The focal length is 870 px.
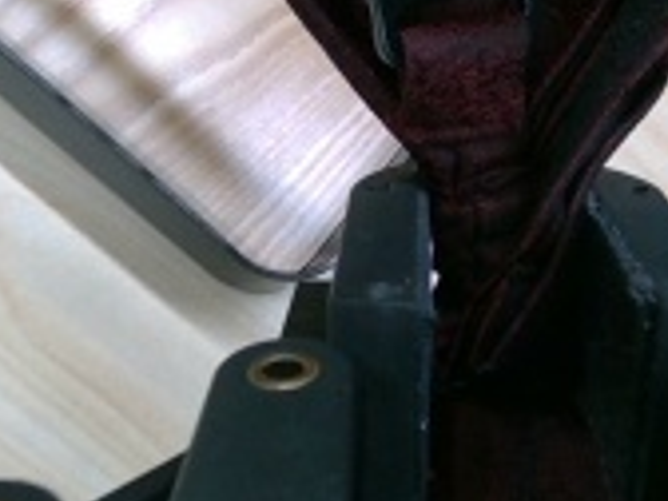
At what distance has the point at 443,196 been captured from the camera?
97mm

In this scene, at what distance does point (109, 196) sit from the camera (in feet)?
0.747

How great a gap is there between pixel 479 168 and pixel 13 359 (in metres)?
0.154

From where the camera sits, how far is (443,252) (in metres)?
0.100

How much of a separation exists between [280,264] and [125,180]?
4.5cm

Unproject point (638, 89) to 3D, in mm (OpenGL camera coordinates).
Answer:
(33, 18, -90)

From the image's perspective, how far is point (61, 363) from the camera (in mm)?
217

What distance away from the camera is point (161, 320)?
227mm

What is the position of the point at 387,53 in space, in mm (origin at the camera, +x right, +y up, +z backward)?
(6, 22, -94)

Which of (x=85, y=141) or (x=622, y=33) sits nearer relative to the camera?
(x=622, y=33)

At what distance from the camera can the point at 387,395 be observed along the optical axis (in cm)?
7.9

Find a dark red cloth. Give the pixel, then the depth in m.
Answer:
[463, 93], 0.092 m

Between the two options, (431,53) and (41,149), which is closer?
(431,53)

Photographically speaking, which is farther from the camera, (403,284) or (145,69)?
(145,69)

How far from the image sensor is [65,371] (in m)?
0.218

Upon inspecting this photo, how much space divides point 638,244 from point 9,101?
18.1cm

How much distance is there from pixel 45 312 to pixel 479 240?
150mm

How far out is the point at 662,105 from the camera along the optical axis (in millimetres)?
297
